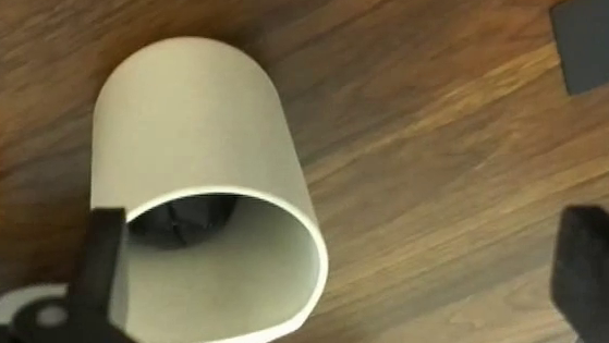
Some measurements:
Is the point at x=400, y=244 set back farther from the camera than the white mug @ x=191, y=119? Yes.
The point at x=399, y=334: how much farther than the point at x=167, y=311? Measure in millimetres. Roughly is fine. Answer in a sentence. In this image, the point at x=399, y=334 is behind the point at x=167, y=311 by roughly 163 millimeters.
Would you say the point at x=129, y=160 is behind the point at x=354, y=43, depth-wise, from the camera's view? No.
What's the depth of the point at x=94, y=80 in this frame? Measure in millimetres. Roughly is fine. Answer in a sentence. The point at x=94, y=80 is at a depth of 323 millimeters.
